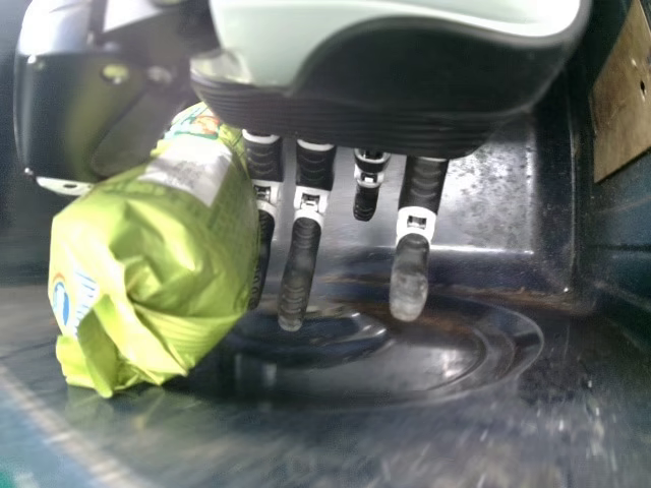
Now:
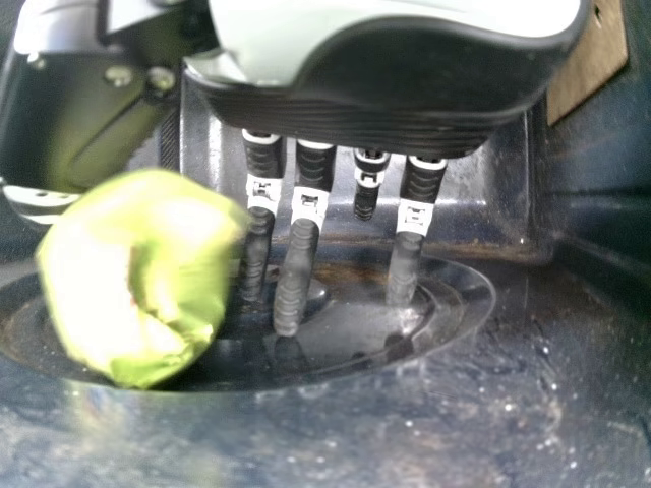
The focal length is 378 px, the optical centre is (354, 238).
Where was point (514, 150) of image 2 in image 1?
[561, 203]
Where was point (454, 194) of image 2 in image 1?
[503, 243]
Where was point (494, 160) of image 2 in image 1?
[542, 211]
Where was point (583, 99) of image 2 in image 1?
[627, 162]
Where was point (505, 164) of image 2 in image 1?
[552, 216]
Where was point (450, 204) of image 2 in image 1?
[498, 253]
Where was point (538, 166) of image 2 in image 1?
[584, 219]
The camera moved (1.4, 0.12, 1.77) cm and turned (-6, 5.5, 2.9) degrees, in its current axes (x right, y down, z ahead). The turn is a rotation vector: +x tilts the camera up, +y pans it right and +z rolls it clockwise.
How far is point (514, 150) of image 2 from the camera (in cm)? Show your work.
Match in image 1: (561, 203)
Lens distortion: too large to triangulate
Depth ~ 24.8 cm
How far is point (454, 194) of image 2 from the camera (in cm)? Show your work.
Match in image 1: (503, 243)
Lens distortion: small
Corrected for the turn = (503, 243) rotated by (6, -5.5, -2.9) degrees = (462, 197)
Disparity in x = 462 - 454 = 8 px, too small to triangulate
Depth ~ 27.3 cm
